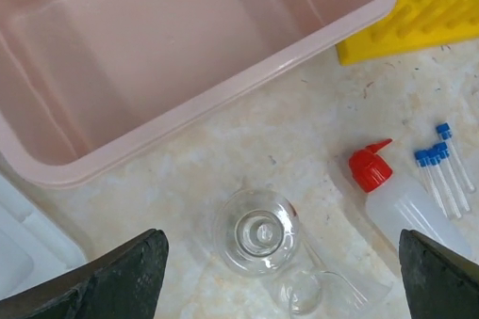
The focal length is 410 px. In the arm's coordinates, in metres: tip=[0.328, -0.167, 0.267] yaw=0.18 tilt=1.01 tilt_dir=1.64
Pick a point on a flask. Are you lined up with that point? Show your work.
Flask: pixel (250, 229)
Going straight down, the gripper lands at: (240, 238)
Offset right in the image ≈ 0.008 m
Offset up in the image ≈ 0.008 m
Image right, in the arm's axes = (cos(yaw), sin(yaw)) = (cos(0.18), sin(0.18)) = (0.984, 0.179)
Image up, in the arm's axes = (-sin(yaw), cos(yaw)) = (-0.179, 0.984)
Move = offset right × image right + offset up × image up = 0.008 × (0.984, 0.179) + 0.008 × (-0.179, 0.984) = (0.006, 0.009) m
New position = tip + move = (0.328, -0.167) + (0.006, 0.009) = (0.334, -0.158) m
Distance to move = √(0.006² + 0.009²) = 0.011 m
Lined up (within 0.02 m)? 0.011 < 0.02, so yes
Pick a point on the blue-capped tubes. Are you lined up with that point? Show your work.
Blue-capped tubes: pixel (443, 167)
Going straight down, the gripper lands at: (240, 238)
Offset right in the image ≈ 0.228 m
Offset up in the image ≈ 0.078 m
Image right, in the arm's axes = (cos(yaw), sin(yaw)) = (cos(0.18), sin(0.18)) = (0.984, 0.179)
Image up, in the arm's axes = (-sin(yaw), cos(yaw)) = (-0.179, 0.984)
Move = offset right × image right + offset up × image up = 0.228 × (0.984, 0.179) + 0.078 × (-0.179, 0.984) = (0.210, 0.118) m
New position = tip + move = (0.328, -0.167) + (0.210, 0.118) = (0.538, -0.049) m
Distance to move = √(0.210² + 0.118²) = 0.241 m
Lined up (within 0.02 m)? 0.241 ≥ 0.02, so no
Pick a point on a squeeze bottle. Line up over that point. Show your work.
Squeeze bottle: pixel (412, 213)
Going straight down, the gripper lands at: (240, 238)
Offset right in the image ≈ 0.163 m
Offset up in the image ≈ 0.024 m
Image right, in the arm's axes = (cos(yaw), sin(yaw)) = (cos(0.18), sin(0.18)) = (0.984, 0.179)
Image up, in the arm's axes = (-sin(yaw), cos(yaw)) = (-0.179, 0.984)
Move = offset right × image right + offset up × image up = 0.163 × (0.984, 0.179) + 0.024 × (-0.179, 0.984) = (0.156, 0.053) m
New position = tip + move = (0.328, -0.167) + (0.156, 0.053) = (0.484, -0.114) m
Distance to move = √(0.156² + 0.053²) = 0.165 m
Lined up to begin with (within 0.02 m)? 0.165 ≥ 0.02, so no
